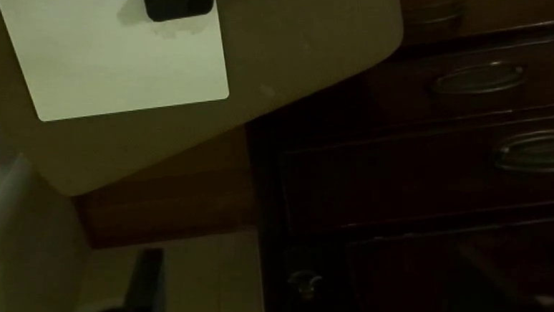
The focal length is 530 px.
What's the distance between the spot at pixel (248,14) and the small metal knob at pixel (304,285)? Approximately 27 centimetres
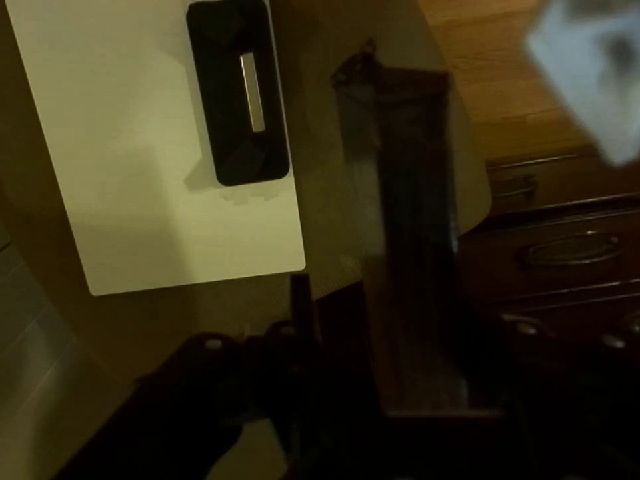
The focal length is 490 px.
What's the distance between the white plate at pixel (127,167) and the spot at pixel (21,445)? Approximately 47 centimetres
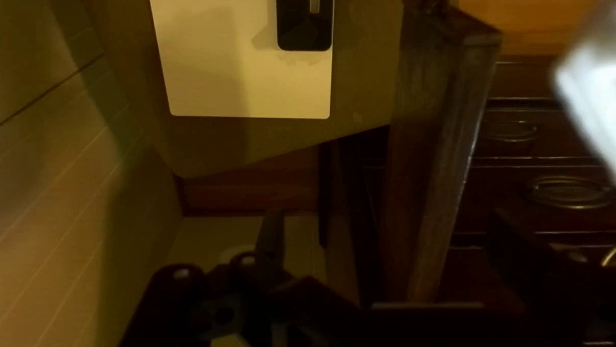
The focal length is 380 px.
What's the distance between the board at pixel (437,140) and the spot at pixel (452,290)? Approximately 18 centimetres
